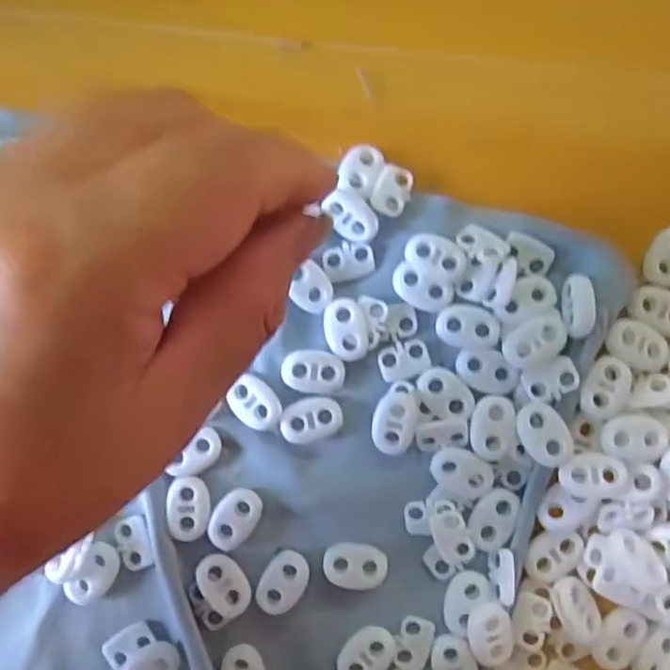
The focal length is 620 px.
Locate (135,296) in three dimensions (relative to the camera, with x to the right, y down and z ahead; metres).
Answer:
(-0.034, -0.006, 0.105)

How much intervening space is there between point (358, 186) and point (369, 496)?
0.112m

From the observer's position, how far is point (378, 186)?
8.76 inches

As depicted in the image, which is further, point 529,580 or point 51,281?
point 529,580

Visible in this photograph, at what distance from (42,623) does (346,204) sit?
0.608ft

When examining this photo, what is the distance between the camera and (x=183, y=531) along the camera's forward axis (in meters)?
0.219

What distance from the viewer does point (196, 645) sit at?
215mm

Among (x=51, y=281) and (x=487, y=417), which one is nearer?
(x=51, y=281)

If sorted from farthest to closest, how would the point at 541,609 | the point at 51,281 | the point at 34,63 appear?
the point at 34,63 > the point at 541,609 > the point at 51,281

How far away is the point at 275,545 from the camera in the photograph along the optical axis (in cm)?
22.3

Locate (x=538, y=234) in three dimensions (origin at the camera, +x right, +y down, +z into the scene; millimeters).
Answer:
(73, -36, 223)

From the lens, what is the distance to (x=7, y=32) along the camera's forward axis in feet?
0.943

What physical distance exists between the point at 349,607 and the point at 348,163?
0.159 m

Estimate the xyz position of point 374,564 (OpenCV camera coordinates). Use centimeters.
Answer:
(1.4, 8.0, 21.8)

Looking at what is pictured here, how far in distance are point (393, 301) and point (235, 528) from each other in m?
0.098

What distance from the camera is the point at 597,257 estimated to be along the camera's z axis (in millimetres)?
218

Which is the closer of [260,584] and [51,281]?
[51,281]

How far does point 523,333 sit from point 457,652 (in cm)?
11.3

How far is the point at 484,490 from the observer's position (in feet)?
0.715

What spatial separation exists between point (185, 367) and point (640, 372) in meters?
0.170

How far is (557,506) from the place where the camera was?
0.216 metres

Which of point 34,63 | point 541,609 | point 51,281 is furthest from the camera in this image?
point 34,63

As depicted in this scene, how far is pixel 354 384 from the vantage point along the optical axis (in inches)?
8.89
